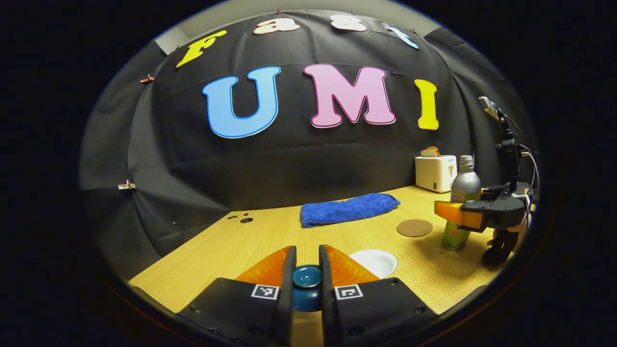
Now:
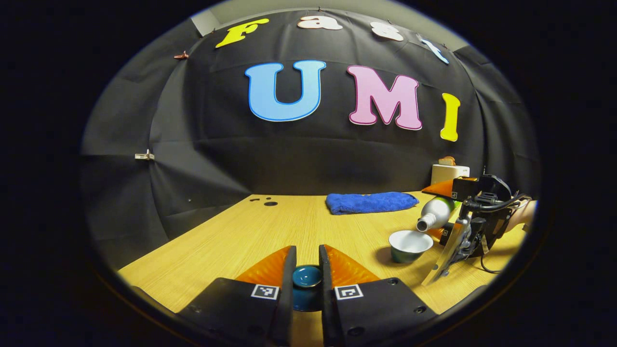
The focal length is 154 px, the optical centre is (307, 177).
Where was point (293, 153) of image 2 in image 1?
[260, 167]
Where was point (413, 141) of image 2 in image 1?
[388, 136]
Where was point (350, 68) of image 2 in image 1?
[307, 69]
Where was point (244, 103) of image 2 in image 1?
[205, 123]
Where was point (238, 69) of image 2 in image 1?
[196, 88]
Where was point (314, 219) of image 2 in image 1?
[284, 234]
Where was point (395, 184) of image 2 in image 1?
[377, 184]
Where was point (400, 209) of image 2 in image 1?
[378, 214]
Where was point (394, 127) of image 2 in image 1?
[364, 124]
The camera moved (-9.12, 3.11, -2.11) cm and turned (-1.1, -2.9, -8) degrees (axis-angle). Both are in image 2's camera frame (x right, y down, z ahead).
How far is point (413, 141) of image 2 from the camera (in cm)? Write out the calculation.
Match in image 1: (388, 136)
Lens distortion: too large to triangulate
Depth by eye ~ 58.1 cm
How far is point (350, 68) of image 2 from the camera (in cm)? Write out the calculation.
Match in image 1: (307, 69)
Lens distortion: too large to triangulate
Depth by eye ~ 49.2 cm
